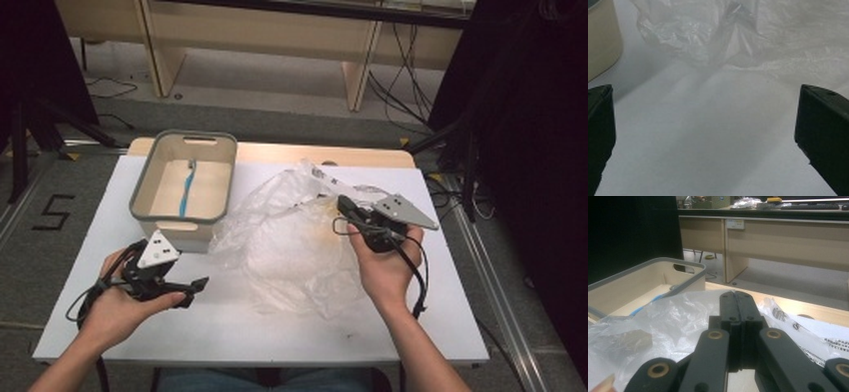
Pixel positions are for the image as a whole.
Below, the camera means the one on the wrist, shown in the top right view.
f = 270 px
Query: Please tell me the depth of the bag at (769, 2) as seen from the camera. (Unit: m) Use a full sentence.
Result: The depth of the bag at (769, 2) is 0.279 m.
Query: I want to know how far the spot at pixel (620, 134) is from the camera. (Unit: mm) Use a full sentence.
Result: In this image, the depth of the spot at pixel (620, 134) is roughly 201 mm.
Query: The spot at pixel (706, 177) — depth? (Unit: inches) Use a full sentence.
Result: The spot at pixel (706, 177) lies at roughly 7.5 in from the camera.
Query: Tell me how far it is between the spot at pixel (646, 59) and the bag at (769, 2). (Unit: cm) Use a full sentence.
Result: The segment joining the spot at pixel (646, 59) and the bag at (769, 2) has a length of 13.8 cm.
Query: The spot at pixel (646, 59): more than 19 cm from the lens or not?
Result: yes
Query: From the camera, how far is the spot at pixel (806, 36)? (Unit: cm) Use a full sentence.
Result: The camera is separated from the spot at pixel (806, 36) by 25.8 cm.
